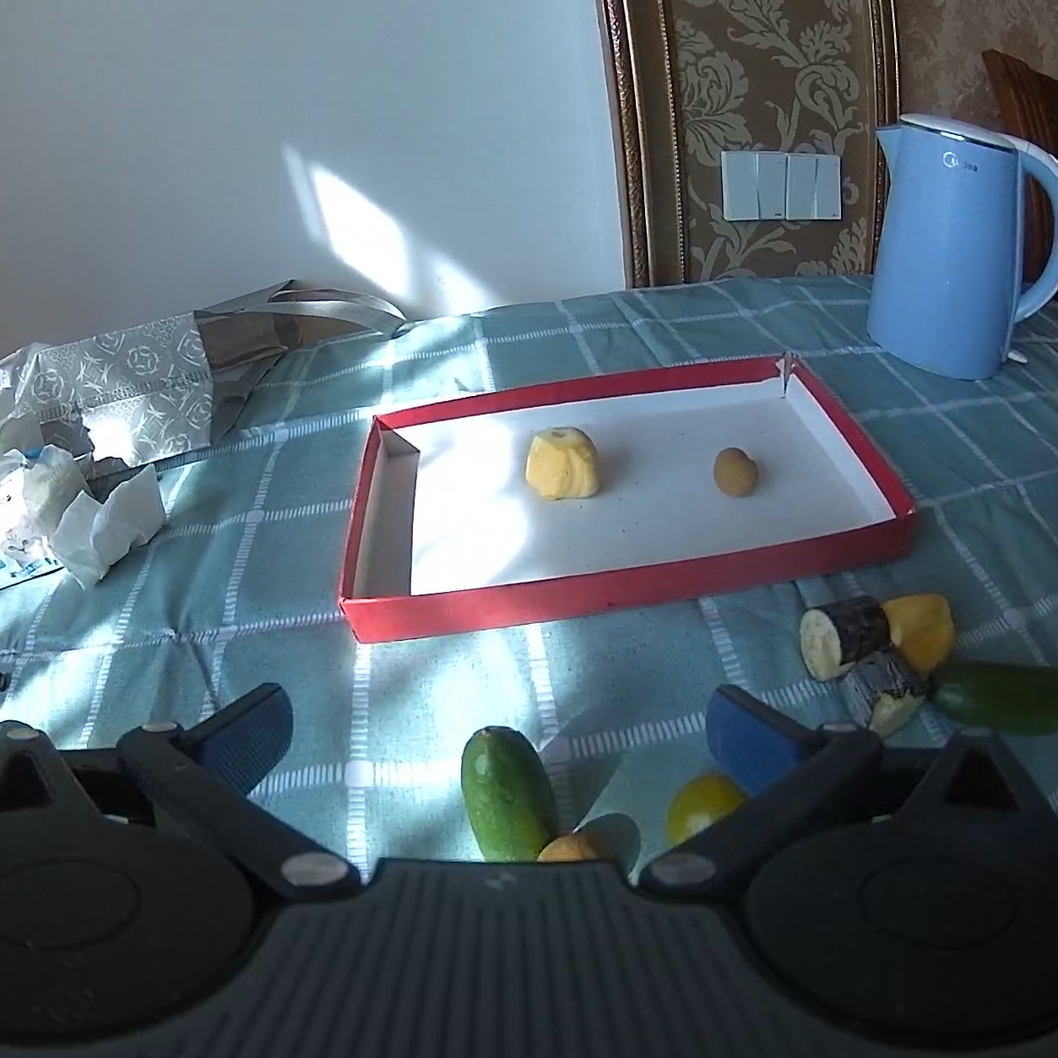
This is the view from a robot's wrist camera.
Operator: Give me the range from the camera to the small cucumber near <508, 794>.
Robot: Around 20.2 centimeters
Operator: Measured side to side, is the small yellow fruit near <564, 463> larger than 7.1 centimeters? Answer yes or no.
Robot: No
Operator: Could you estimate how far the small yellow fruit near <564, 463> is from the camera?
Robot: Around 36.5 centimeters
